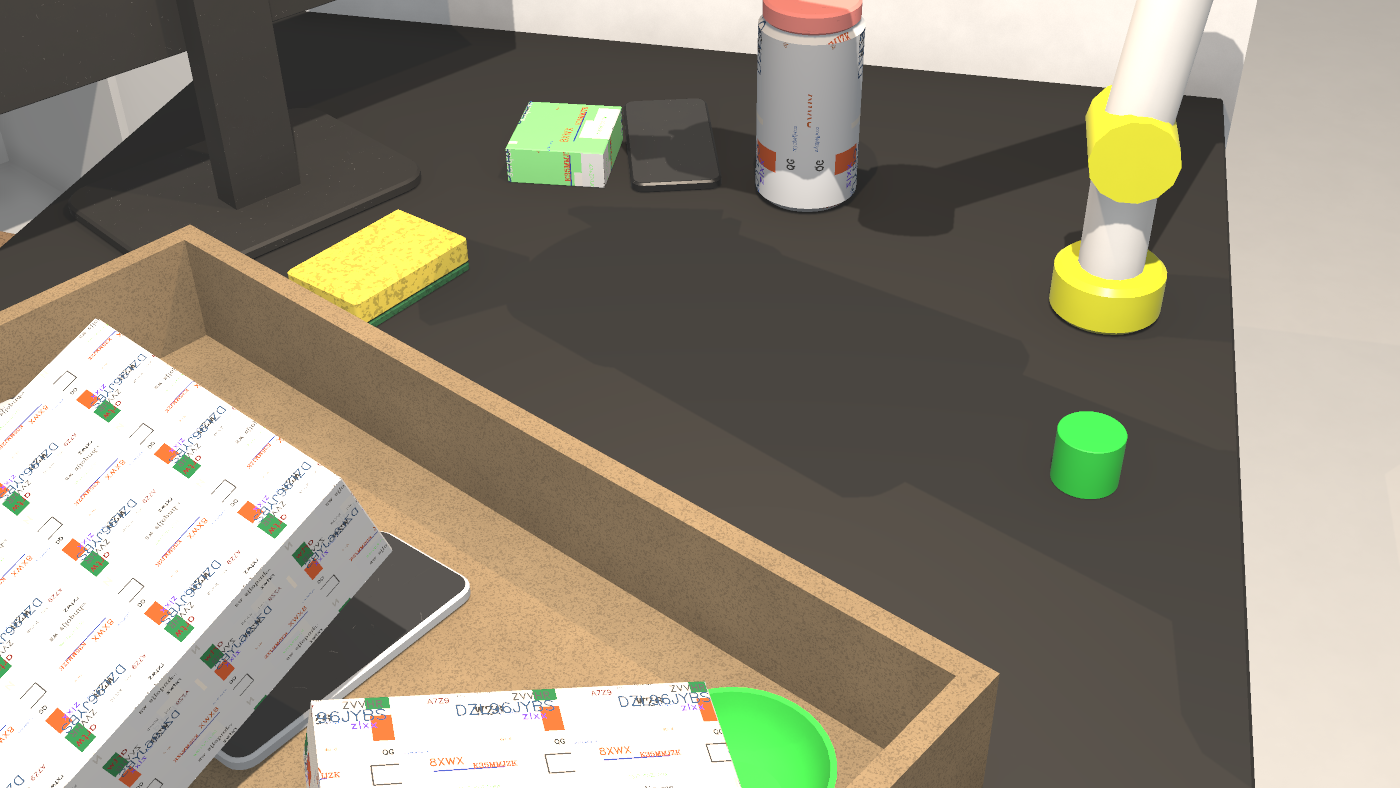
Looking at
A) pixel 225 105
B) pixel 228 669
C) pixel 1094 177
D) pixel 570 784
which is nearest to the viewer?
pixel 570 784

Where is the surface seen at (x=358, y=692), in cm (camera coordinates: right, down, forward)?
(-16.8, 14.7, 78.1)

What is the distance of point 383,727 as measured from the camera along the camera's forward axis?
630 millimetres

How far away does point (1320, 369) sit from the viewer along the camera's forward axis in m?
2.101

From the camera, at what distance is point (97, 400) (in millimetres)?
731

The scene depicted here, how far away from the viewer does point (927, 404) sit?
38.32 inches

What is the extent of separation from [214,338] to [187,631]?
41.0 cm

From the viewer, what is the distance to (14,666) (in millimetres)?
661

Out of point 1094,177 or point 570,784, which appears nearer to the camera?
point 570,784

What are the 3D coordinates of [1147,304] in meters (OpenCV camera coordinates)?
(0.288, -0.058, 1.020)

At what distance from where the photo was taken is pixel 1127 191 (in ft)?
3.193

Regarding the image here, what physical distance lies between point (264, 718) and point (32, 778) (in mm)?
138

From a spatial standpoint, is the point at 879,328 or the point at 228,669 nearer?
the point at 228,669

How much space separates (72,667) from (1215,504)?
60.3cm

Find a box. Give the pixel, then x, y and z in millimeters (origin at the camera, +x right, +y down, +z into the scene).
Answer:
[565,144], at (-101, -187, 1189)

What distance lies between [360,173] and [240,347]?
0.767 feet

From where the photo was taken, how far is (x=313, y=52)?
1.396 metres

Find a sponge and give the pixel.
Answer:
(384, 266)

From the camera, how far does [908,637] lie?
2.324 feet
